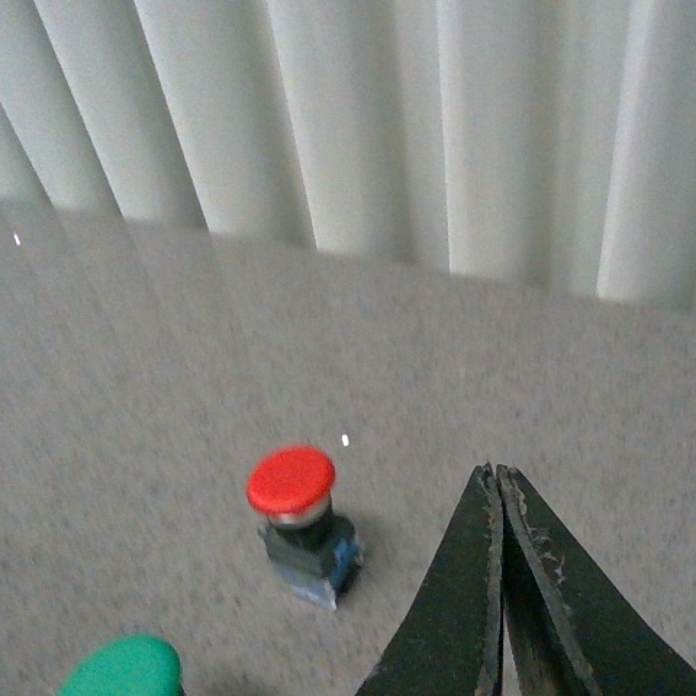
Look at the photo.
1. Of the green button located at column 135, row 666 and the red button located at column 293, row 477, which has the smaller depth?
the green button
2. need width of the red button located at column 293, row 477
3.7 cm
